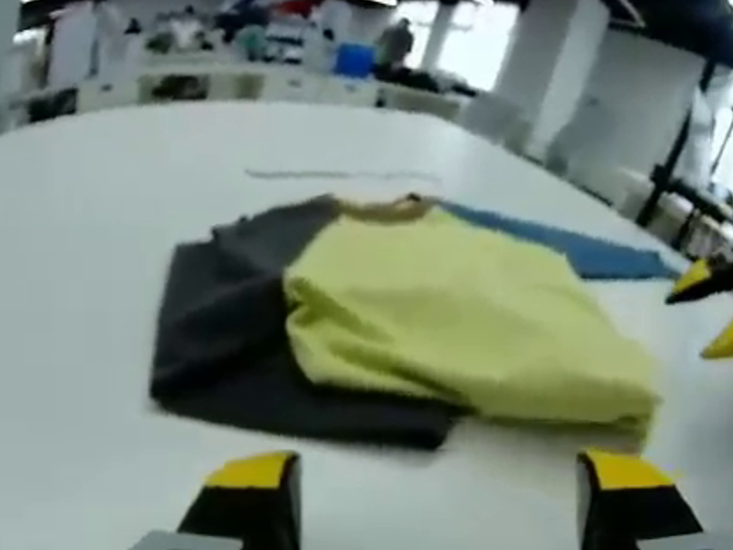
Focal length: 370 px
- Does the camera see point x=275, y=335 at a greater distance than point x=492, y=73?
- Nope.
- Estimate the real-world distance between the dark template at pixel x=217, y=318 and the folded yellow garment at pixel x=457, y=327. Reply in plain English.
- I'd say 14 cm.
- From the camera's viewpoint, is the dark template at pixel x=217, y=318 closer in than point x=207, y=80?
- Yep.
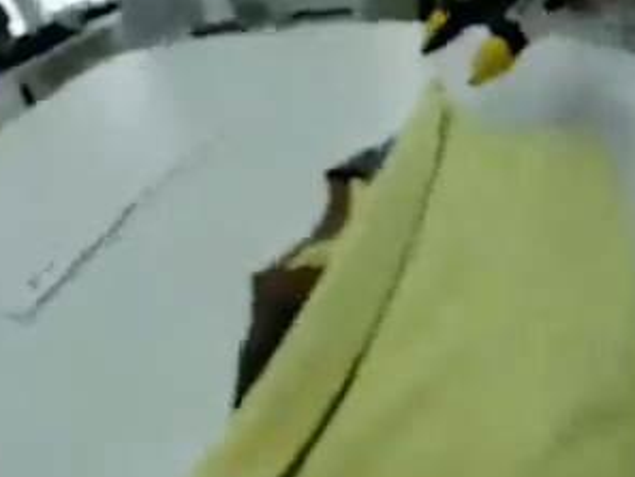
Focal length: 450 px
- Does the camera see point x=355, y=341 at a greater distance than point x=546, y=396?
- Yep.
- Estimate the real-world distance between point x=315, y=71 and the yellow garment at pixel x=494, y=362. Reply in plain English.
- I'd say 46 cm.
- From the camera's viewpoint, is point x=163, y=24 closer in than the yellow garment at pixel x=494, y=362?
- Nope.
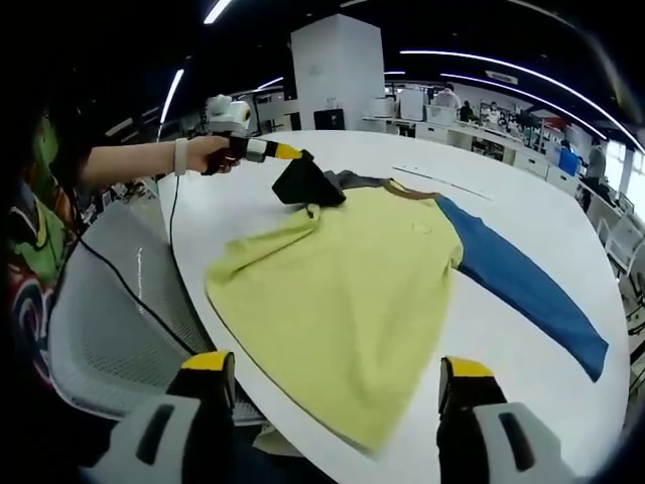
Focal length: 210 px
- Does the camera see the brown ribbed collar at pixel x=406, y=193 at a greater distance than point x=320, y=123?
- Nope.
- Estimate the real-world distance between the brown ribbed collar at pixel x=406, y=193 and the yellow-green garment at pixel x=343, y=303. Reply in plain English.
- I'd say 29 cm.
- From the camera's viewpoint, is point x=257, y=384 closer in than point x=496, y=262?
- Yep.
